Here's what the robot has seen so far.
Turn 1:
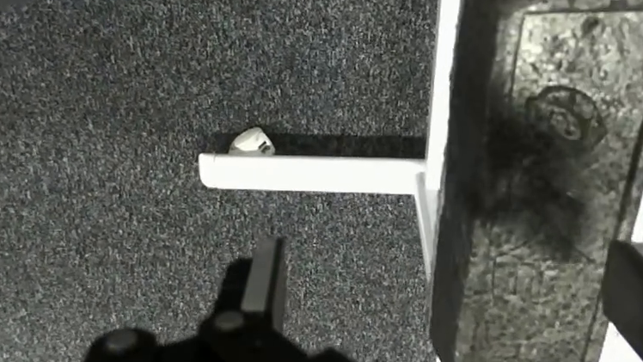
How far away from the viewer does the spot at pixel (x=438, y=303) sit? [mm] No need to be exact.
191 millimeters
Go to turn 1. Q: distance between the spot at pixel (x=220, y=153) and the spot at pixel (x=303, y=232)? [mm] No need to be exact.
218 millimeters
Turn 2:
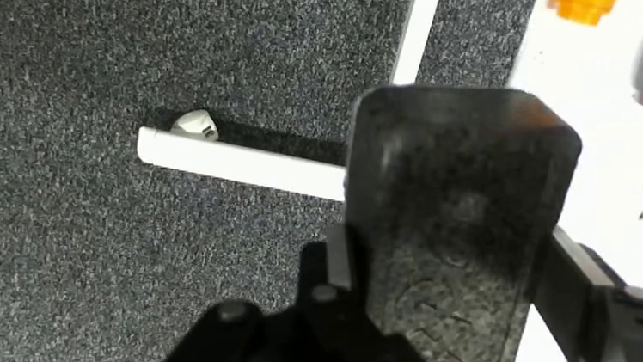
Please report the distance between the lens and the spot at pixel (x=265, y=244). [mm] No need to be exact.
1143 millimeters
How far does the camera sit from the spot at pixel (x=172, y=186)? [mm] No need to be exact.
1091 millimeters
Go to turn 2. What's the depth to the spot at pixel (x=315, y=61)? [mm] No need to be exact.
982 millimeters
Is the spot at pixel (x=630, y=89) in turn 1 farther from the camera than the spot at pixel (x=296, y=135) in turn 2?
nope
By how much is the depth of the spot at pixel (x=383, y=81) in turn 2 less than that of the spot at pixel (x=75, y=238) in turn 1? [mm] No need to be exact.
169 millimeters
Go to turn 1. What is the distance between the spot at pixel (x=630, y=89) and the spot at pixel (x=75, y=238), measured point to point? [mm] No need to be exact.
1170 millimeters
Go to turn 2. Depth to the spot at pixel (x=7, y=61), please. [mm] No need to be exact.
992 millimeters
